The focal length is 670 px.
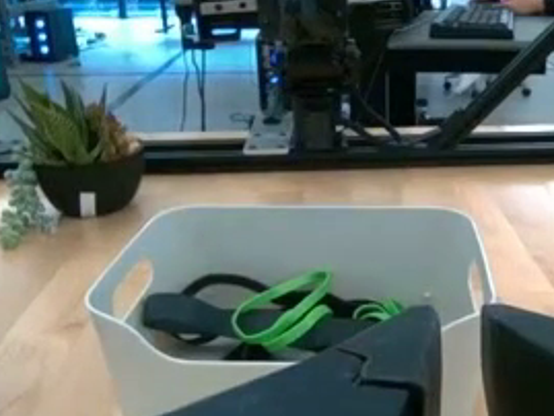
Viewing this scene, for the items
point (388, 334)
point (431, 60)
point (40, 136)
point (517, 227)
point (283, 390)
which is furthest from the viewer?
point (431, 60)

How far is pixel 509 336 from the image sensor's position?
83 millimetres

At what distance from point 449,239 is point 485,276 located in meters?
0.070

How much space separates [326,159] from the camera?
0.745m

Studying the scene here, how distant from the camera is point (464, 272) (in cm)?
39.7

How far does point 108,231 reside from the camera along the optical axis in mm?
622

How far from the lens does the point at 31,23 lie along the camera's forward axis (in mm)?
4469

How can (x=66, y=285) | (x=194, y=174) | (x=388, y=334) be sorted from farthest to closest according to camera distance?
(x=194, y=174)
(x=66, y=285)
(x=388, y=334)

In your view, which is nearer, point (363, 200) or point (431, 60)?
point (363, 200)

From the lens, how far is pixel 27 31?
448.6 cm

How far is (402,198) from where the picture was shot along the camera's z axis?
655 mm

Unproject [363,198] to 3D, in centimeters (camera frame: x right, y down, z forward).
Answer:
(8.7, -0.9, 66.1)

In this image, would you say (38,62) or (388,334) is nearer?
(388,334)

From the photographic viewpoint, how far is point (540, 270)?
49.3cm

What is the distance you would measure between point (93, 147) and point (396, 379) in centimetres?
58.7

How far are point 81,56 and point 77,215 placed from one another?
13.705ft

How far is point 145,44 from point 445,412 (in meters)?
4.460

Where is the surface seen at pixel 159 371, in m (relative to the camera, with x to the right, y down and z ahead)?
(-0.052, 0.075, 0.319)

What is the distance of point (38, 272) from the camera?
21.86 inches

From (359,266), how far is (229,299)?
86 mm

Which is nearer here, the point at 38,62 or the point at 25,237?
the point at 25,237

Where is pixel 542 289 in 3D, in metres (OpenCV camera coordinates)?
(0.195, 0.060, 0.465)

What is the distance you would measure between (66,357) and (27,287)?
4.54 inches
